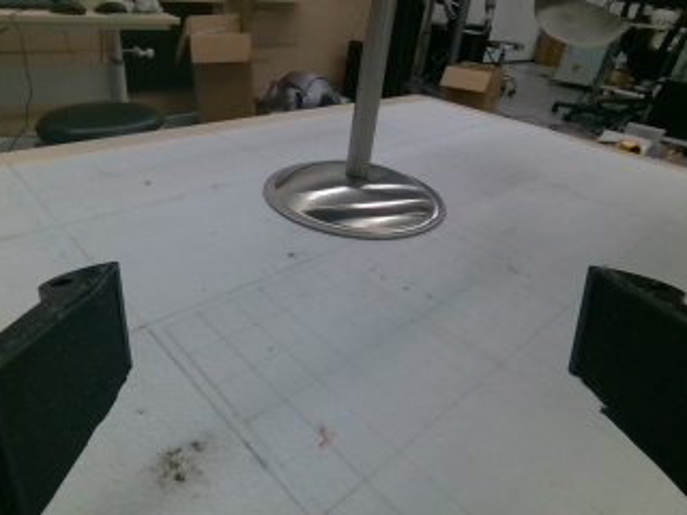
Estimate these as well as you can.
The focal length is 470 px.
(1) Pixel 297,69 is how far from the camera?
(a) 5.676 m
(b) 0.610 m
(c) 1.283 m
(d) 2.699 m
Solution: (d)
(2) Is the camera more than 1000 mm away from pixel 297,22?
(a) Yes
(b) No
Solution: (a)
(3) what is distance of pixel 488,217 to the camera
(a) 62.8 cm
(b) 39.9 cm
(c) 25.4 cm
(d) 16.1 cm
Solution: (b)
